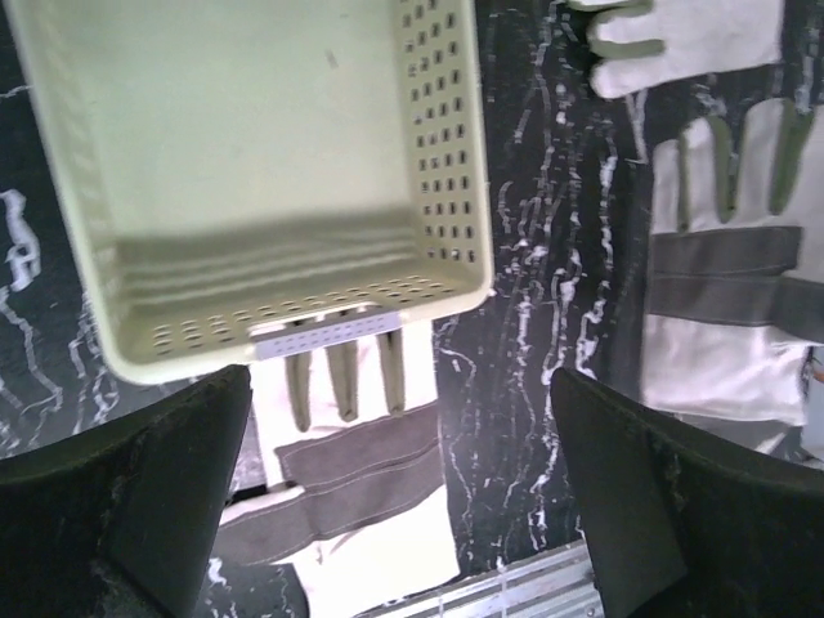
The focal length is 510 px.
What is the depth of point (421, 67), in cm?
31.6
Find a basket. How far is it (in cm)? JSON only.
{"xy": [267, 164], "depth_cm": 31.6}
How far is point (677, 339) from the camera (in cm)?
47.5
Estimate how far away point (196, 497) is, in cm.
11.0
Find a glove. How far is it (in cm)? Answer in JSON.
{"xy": [650, 44], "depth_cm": 42.7}
